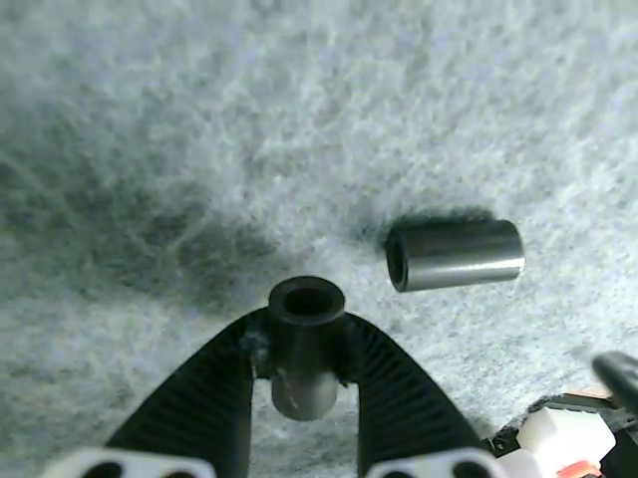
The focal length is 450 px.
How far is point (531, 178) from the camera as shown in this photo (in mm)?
123

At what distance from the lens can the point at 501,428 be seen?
225 mm

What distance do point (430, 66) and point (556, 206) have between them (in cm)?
6.3

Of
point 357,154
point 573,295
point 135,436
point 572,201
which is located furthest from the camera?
point 573,295

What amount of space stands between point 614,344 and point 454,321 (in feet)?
0.285

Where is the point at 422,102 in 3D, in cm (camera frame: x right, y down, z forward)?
(2.1, -3.1, 10.1)

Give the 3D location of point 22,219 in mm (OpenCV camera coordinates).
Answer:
(-69, -5, 101)

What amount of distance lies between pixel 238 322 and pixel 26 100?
0.064 metres

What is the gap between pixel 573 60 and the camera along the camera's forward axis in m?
0.102

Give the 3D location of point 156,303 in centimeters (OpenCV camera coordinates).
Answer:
(-4.9, 1.8, 12.6)

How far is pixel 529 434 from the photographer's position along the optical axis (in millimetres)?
222

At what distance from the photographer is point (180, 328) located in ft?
0.441

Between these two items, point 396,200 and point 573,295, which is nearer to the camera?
point 396,200

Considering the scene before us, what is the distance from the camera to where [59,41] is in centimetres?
7.9

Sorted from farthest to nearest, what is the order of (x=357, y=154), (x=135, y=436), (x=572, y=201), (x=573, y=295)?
(x=573, y=295), (x=572, y=201), (x=357, y=154), (x=135, y=436)

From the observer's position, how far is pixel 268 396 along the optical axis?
6.60 inches

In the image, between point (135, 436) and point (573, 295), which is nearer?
point (135, 436)

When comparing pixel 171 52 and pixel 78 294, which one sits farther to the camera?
pixel 78 294

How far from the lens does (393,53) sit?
3.65 inches

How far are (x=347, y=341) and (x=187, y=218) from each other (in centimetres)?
4.9

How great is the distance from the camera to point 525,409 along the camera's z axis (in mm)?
218

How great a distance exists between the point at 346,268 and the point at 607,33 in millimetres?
85

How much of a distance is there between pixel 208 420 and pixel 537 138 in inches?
3.96
